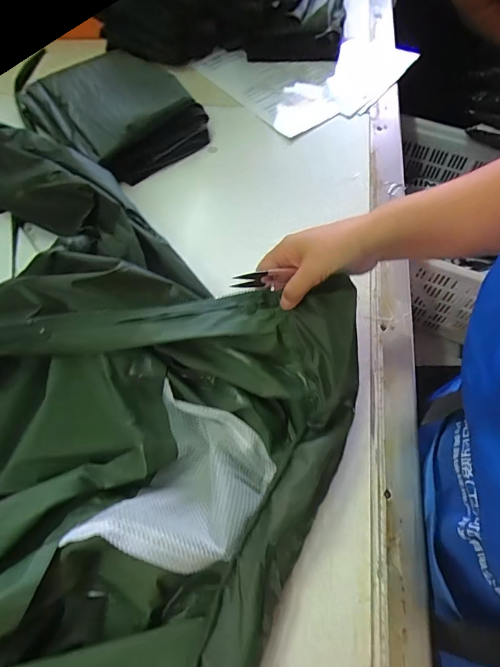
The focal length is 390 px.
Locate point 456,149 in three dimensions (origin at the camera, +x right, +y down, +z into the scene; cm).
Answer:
(79.8, -71.0, 151.6)

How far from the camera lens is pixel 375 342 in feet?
1.506

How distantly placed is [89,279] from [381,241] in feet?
0.901

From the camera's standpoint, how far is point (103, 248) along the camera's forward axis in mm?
443

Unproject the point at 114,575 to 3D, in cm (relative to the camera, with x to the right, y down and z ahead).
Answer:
(-11.6, 20.6, 33.4)

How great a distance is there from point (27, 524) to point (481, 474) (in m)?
0.363

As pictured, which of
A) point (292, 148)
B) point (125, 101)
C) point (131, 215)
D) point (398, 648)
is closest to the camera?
point (398, 648)

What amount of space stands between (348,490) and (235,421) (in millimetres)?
130

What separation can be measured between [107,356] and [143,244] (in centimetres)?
13.6

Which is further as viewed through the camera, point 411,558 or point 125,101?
point 125,101

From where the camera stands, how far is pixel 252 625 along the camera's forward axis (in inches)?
11.59

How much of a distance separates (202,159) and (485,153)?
141.1 cm

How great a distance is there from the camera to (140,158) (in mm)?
560

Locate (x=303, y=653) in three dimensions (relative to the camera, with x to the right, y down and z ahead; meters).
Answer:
(0.045, 0.267, 0.328)

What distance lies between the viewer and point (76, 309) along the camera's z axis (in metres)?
0.388

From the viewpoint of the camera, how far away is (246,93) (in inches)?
27.38

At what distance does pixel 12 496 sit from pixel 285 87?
782 mm

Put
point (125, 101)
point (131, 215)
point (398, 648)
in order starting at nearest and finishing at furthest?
point (398, 648) → point (131, 215) → point (125, 101)

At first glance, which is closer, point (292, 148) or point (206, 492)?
point (206, 492)

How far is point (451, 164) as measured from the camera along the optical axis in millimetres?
1555

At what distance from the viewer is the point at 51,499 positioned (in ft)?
1.164

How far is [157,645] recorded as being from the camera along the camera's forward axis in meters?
0.313

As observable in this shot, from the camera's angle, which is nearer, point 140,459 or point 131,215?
point 140,459
